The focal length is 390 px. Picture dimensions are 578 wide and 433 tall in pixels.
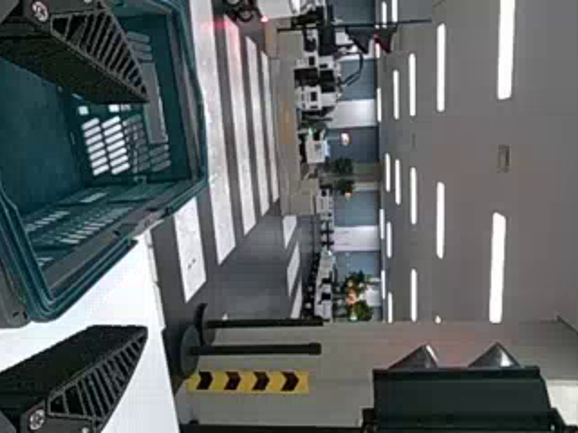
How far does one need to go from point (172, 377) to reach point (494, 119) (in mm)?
3903

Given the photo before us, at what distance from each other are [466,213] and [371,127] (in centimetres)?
655.9

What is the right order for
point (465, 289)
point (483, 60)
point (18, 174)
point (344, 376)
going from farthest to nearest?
point (465, 289)
point (483, 60)
point (344, 376)
point (18, 174)

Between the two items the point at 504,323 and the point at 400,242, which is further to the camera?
the point at 400,242

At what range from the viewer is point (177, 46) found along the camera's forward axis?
1.380 feet

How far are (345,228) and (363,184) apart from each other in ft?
4.527

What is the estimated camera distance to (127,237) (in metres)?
0.301

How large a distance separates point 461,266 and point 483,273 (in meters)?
0.826

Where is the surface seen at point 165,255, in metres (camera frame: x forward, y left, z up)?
(2.354, 0.740, -0.233)

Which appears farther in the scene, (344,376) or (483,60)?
(483,60)

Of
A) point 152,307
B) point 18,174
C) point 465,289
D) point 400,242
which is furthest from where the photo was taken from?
point 400,242

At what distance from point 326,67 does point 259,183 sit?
18.030 feet

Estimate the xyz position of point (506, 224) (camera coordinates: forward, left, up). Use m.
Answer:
(3.885, -2.184, -0.082)

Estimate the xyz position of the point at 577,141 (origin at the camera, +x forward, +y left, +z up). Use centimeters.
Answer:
(267.8, -200.9, 52.4)

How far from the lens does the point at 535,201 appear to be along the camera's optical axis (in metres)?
3.281

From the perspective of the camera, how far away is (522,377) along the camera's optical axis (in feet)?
5.389

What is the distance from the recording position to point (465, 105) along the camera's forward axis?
4978 mm

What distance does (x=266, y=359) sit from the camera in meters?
2.736

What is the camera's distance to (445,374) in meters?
1.697

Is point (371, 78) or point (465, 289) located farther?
point (371, 78)

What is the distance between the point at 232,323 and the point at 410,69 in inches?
272.74

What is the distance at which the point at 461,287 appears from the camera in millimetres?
5420

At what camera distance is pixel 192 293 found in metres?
2.747
